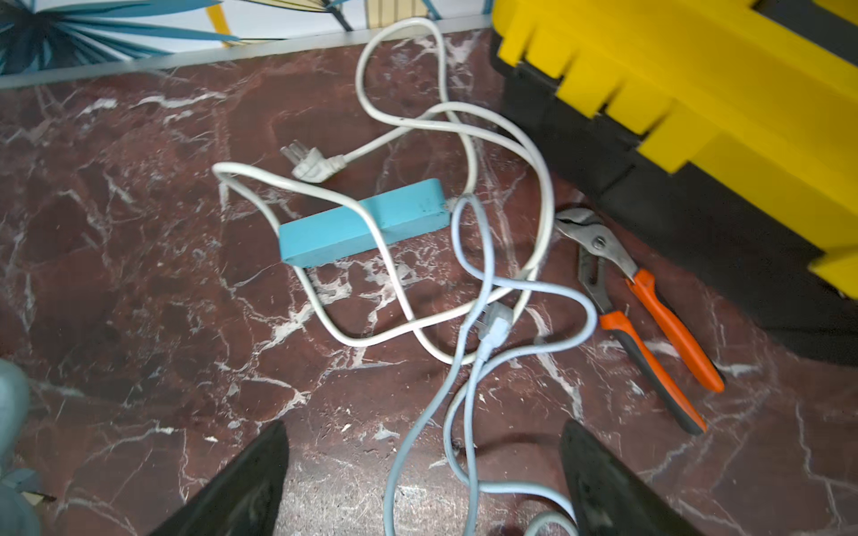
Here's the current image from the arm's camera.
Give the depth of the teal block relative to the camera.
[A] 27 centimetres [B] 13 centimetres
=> [A]
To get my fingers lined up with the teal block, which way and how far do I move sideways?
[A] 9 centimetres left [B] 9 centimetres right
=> [A]
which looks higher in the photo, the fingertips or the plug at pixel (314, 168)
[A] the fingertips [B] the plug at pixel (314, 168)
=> [B]
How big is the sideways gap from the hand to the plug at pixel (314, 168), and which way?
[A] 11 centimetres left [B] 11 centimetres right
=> [A]
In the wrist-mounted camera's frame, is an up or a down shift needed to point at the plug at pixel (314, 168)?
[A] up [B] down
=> [A]
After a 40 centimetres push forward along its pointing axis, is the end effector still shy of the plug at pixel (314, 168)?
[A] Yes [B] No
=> [B]
